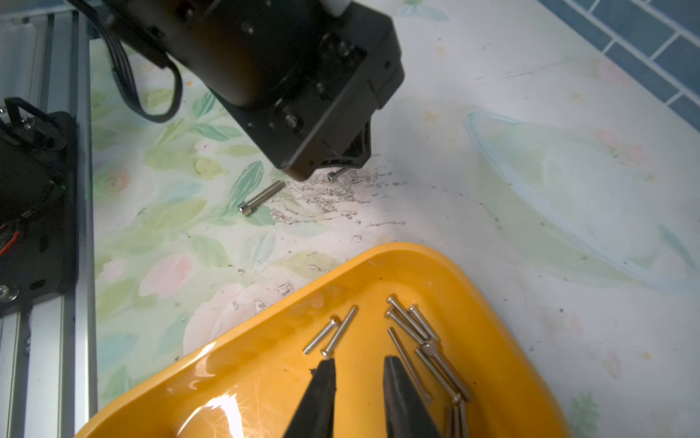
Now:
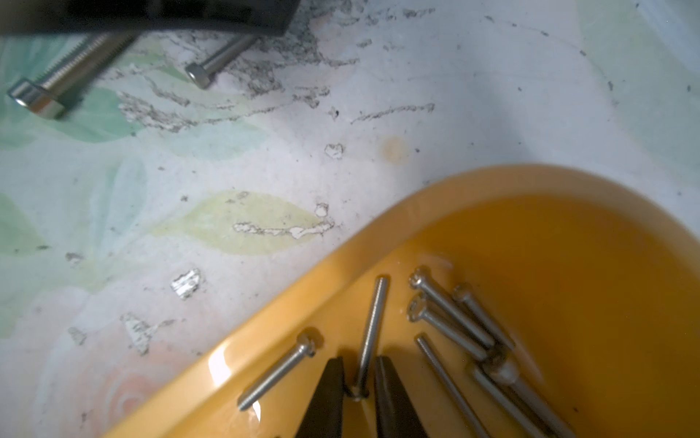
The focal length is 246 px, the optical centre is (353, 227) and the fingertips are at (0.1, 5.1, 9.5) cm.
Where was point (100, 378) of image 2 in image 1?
[239, 324]
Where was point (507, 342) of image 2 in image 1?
[435, 337]
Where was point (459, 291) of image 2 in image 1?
[409, 308]
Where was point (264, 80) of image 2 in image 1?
[329, 206]
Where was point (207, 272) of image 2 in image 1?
[294, 284]
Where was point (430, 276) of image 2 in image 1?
[396, 298]
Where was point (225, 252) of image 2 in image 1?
[303, 277]
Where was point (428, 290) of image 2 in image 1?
[395, 305]
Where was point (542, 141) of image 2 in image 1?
[455, 242]
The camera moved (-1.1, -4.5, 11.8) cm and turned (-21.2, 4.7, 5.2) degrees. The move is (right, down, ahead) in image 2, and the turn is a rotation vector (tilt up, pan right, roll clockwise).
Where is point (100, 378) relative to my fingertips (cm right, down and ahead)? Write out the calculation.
Match in image 1: (239, 324)
Lens distortion: small
Without the rotation = (239, 324) rotated by (21.2, -4.7, -5.2) degrees = (229, 240)
Shift in y = 240 - 378 = -138 px
Pixels from centre = 240 - 227 = 13 px
Depth = (focal length * move down - pixels from centre * move ahead) / shift = (246 * (-4.5) - 13 * 11.8) / (-138) = (-1107 - 153.4) / (-138) = -1260.4 / (-138) = 9.1 cm
Right of the camera ≈ -9.5 cm
Down from the camera ≈ 5.2 cm
Offset = (right, down, depth) - fingertips = (-9.5, 5.2, 9.1) - (0.1, 5.1, 9.5) = (-9.6, 0.1, -0.4) cm
Between the fingers? no
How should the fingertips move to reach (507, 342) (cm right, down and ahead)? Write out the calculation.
Match in image 1: (435, 337)
Lens distortion: small
Without the rotation = (435, 337) rotated by (21.2, -4.7, -5.2) degrees = (412, 232)
Shift in y = 232 - 342 = -110 px
Pixels from centre = 232 - 227 = 5 px
Depth = (focal length * move down - pixels from centre * move ahead) / shift = (246 * (-4.5) - 5 * 11.8) / (-110) = (-1107 - 59) / (-110) = -1166 / (-110) = 10.6 cm
Right of the camera ≈ 6.6 cm
Down from the camera ≈ 4.6 cm
Offset = (right, down, depth) - fingertips = (6.6, 4.6, 10.6) - (0.1, 5.1, 9.5) = (6.5, -0.5, 1.1) cm
Between the fingers? no
